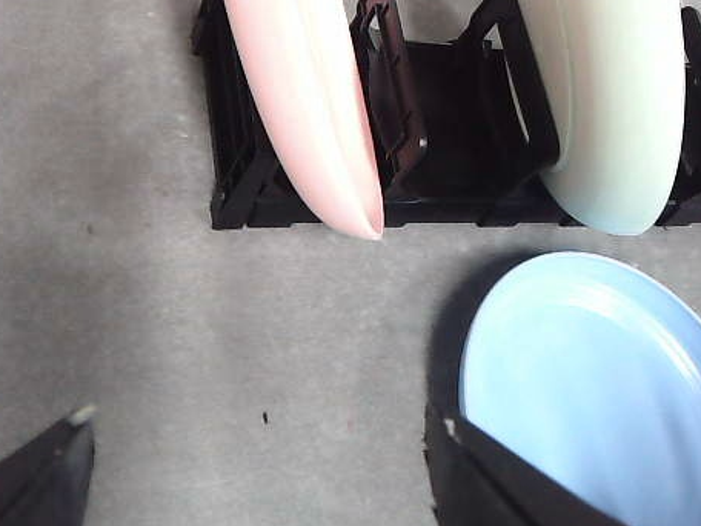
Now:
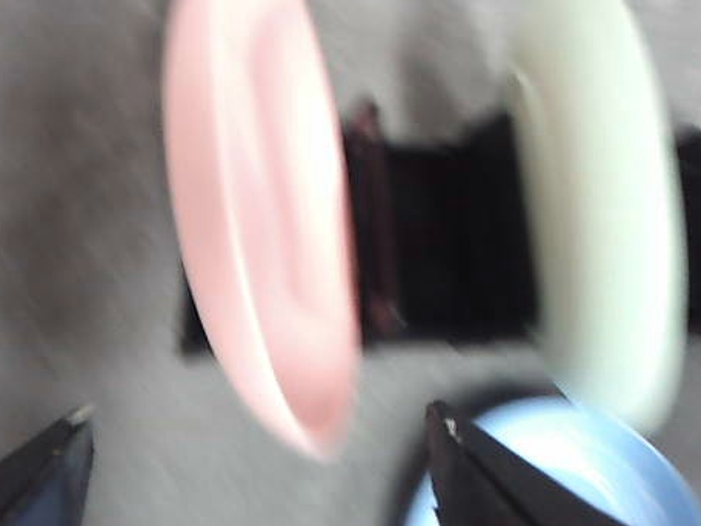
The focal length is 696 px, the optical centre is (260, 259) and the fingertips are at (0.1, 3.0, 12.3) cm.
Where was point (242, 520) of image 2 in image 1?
[283, 367]
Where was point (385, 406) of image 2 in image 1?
[413, 273]
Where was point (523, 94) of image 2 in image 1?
out of view
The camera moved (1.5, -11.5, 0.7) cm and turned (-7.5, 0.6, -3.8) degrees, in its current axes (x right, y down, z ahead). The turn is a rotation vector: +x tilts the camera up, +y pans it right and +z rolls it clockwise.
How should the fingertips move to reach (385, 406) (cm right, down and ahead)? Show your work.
Same point in image 1: (413, 273)
Lens distortion: small
Without the rotation = (413, 273) rotated by (7.5, -0.6, 3.8) degrees = (408, 192)
Shift in y = 192 - 406 = -214 px
Pixels from centre = 192 - 259 = -67 px
Depth = (focal length × move down - pixels from centre × move ahead) / shift = (696 × (-11.5) - (-67) × 0.7) / (-214) = (-8004 - (-46.9)) / (-214) = -7957.1 / (-214) = 37.2 cm
Right of the camera = (x - centre x) × depth / focal length = (385 - 260) × 37.2 / 696 = 6.7 cm
Down from the camera = (y - centre y) × depth / focal length = (406 - 259) × 37.2 / 696 = 7.9 cm
From the fingertips = (right, down, depth) - fingertips = (6.7, 7.9, 37.2) - (0.1, 3.0, 12.3) = (6.6, 4.9, 24.9) cm
If I closed now, would that point be between the fingertips? no
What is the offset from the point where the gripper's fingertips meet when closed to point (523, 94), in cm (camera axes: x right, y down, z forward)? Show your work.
Same point in image 1: out of view, so can't triangulate
Depth by eye ≈ 30.0 cm
Right of the camera = (x - centre x) × depth / focal length = (523 - 260) × 30.0 / 696 = 11.3 cm
Down from the camera = (y - centre y) × depth / focal length = (94 - 259) × 30.0 / 696 = -7.1 cm
From the fingertips = (right, down, depth) - fingertips = (11.3, -7.1, 30.0) - (0.1, 3.0, 12.3) = (11.2, -10.1, 17.7) cm
If I closed now, would that point be between the fingertips? no
